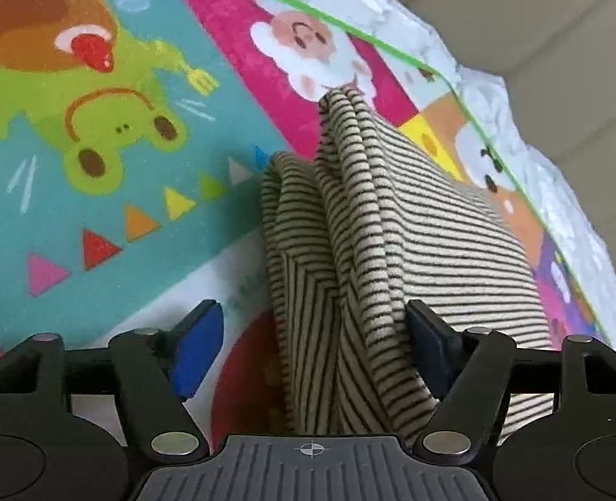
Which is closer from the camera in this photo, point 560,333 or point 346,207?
point 346,207

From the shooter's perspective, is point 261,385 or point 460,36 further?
point 460,36

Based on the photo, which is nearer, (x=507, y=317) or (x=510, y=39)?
(x=507, y=317)

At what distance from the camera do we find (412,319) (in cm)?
11.9

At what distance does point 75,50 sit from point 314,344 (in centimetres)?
16.2

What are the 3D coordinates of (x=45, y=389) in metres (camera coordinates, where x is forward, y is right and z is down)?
(0.072, -0.047, 0.026)

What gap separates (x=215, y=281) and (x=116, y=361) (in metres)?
0.096

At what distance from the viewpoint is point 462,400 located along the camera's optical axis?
0.074m

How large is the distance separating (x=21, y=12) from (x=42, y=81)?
1.65 inches

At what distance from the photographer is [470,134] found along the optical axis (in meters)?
0.458

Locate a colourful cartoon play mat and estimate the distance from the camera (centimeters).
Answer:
[1,191], 13.3 centimeters

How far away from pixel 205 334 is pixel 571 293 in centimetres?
46.3

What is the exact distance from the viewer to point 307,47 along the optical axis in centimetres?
31.2

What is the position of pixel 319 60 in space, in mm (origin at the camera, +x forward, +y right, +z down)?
(314, 8, -136)

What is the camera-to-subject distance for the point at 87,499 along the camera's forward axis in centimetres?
5.1

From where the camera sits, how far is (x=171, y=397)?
7.7 cm

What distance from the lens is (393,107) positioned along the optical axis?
1.178 ft

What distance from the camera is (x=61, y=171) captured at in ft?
0.503
